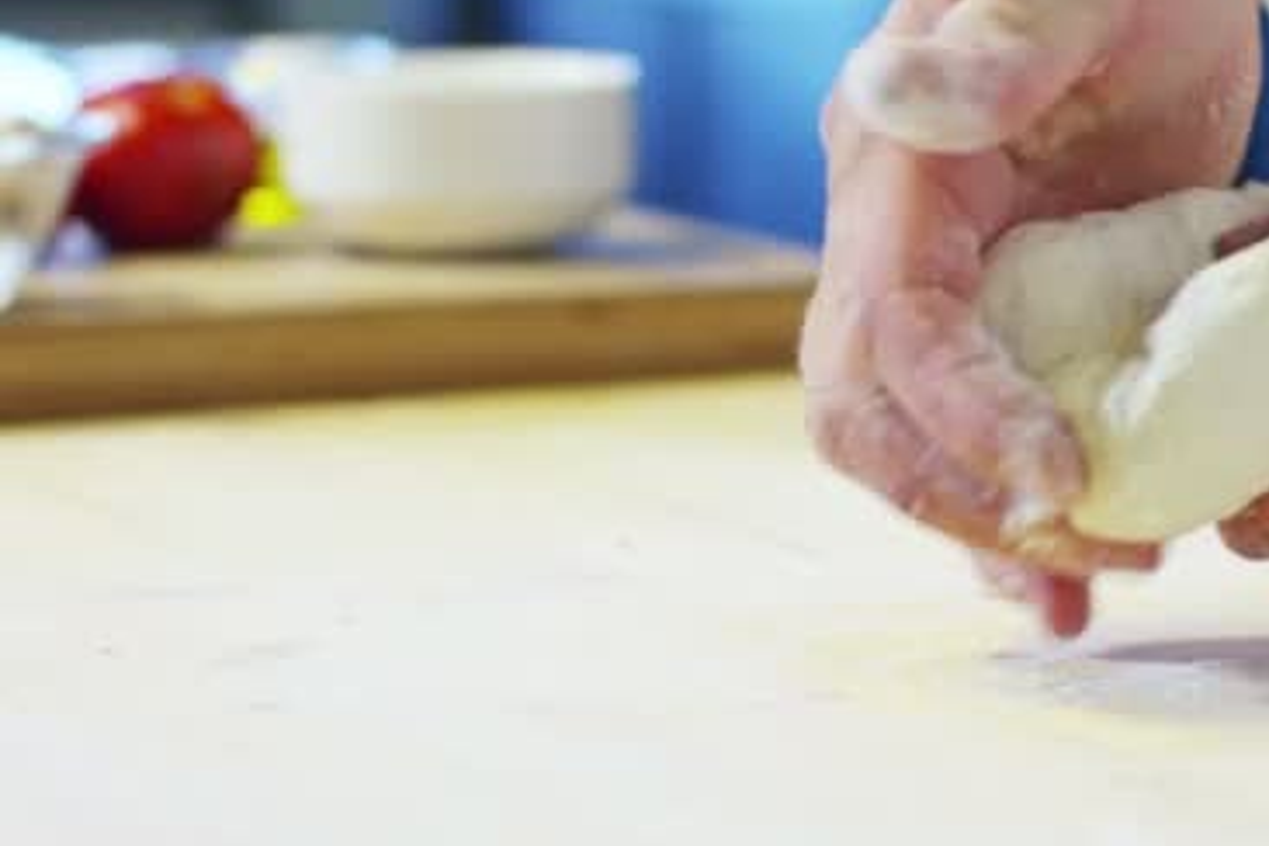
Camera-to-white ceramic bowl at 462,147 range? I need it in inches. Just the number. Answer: 62.7
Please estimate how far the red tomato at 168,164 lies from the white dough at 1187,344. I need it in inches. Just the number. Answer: 27.7
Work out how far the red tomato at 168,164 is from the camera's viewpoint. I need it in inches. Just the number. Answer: 63.3
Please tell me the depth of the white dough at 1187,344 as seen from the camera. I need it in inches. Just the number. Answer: 38.7
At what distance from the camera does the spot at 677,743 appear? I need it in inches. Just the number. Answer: 37.8
